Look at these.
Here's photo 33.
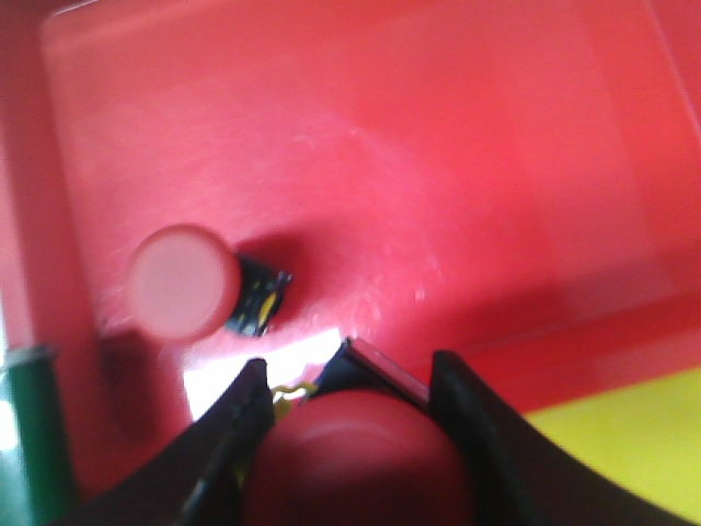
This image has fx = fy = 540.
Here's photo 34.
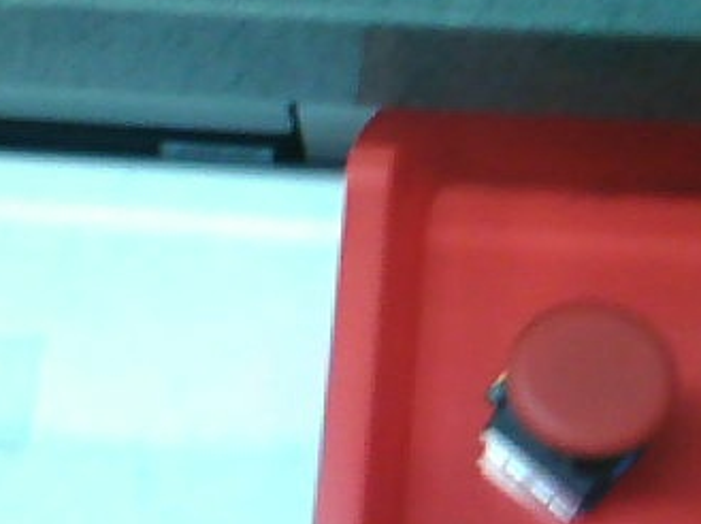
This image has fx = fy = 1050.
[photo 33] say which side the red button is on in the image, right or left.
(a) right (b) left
(b)
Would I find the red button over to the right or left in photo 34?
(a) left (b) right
(b)
